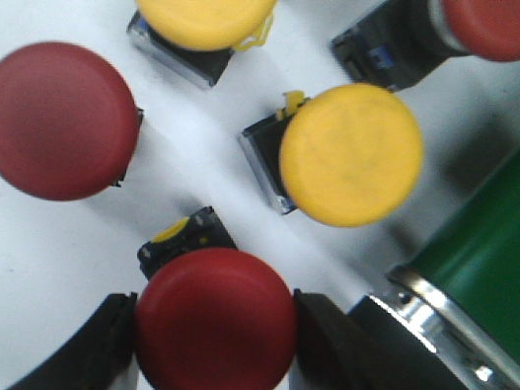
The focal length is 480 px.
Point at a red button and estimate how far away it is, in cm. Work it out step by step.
Location: (57, 113)
Edge pixels: (21, 48), (93, 193)
Size in pixels = √((93 − 21)² + (193 − 48)²) = 162 px
Physical size ≈ 3.8 cm
Depth = focal length × physical size / size in pixels = 480 × 3.8 / 162 = 11.3 cm
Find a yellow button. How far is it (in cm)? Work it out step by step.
Location: (351, 148)
Edge pixels: (280, 155), (422, 155)
Size in pixels = 422 − 280 = 142 px
Physical size ≈ 3.8 cm
Depth = focal length × physical size / size in pixels = 480 × 3.8 / 142 = 12.8 cm
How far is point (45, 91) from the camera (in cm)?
11.8
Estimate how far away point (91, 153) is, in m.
0.12
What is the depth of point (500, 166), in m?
0.15
